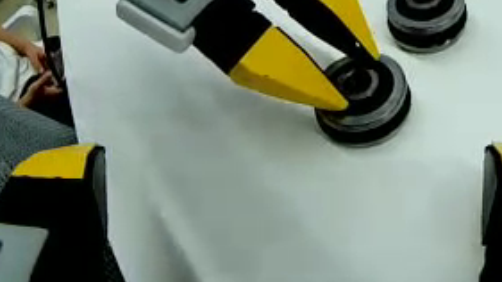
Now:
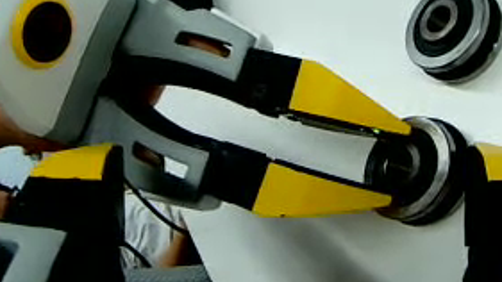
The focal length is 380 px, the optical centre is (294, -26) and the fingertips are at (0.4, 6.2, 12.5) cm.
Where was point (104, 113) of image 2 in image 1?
out of view
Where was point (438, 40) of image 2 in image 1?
[415, 9]
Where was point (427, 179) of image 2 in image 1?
[376, 102]
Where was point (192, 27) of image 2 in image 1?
out of view
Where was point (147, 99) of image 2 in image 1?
out of view
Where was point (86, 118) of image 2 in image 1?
out of view
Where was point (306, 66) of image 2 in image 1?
out of view
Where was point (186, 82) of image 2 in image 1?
out of view
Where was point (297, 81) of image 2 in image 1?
out of view
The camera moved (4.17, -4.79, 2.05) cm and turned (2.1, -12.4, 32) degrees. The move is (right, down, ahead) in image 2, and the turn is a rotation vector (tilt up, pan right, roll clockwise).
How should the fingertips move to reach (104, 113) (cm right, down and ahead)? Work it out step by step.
Match in image 1: out of view, so can't triangulate
Depth ≈ 13.7 cm
Right of the camera ≈ -7.9 cm
Down from the camera ≈ 5.8 cm
From the fingertips = (right, down, depth) - fingertips = (-7.9, 5.8, 13.7) - (0.4, 6.2, 12.5) = (-8.3, -0.4, 1.2) cm
Is that point where the fingertips would close? no
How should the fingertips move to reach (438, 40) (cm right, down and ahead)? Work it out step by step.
Match in image 1: (415, 9)
Lens distortion: small
Without the rotation = (415, 9) rotated by (-2.1, 12.4, -32) degrees = (514, -74)
Shift in y = -74 - 40 = -114 px
Pixels from centre = -74 - (-26) = -48 px
Depth = (focal length · move down - pixels from centre · move ahead) / shift = (380 · (-4.79) - (-48) · 2.05) / (-114) = (-1820.2 - (-98.4)) / (-114) = -1721.8 / (-114) = 15.1 cm
Right of the camera ≈ 6.1 cm
Down from the camera ≈ 2.8 cm
From the fingertips = (right, down, depth) - fingertips = (6.1, 2.8, 15.1) - (0.4, 6.2, 12.5) = (5.7, -3.4, 2.6) cm
Is that point where the fingertips would close? no
